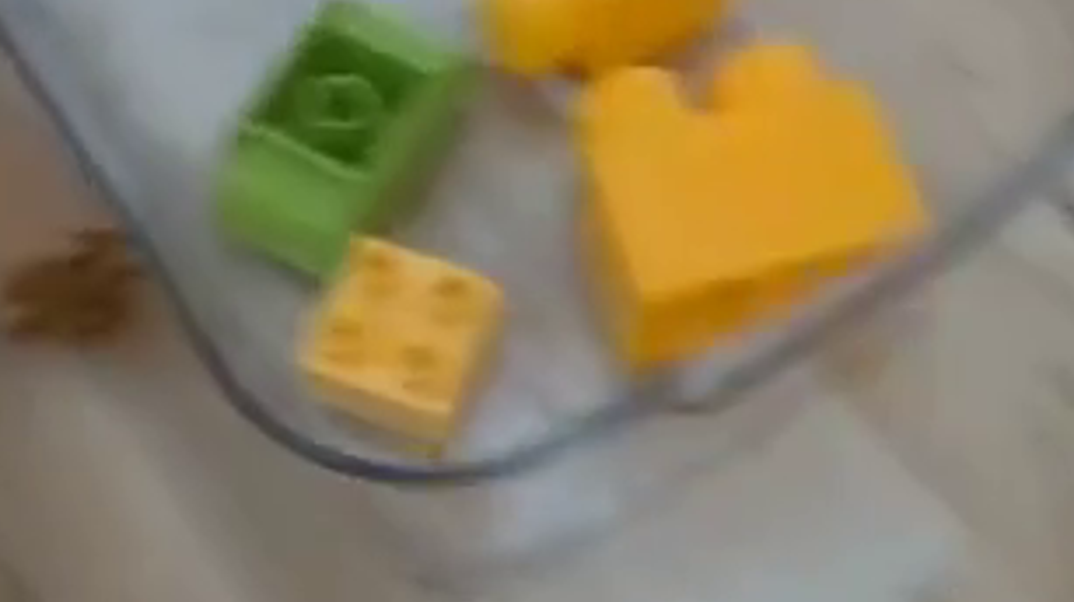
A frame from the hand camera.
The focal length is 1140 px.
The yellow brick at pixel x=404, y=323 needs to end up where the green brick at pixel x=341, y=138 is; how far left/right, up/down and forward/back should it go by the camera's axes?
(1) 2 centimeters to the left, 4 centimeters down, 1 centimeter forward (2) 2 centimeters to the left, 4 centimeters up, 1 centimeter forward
2
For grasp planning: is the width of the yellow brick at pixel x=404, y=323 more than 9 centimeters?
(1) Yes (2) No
2
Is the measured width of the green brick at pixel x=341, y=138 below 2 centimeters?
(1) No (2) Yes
1
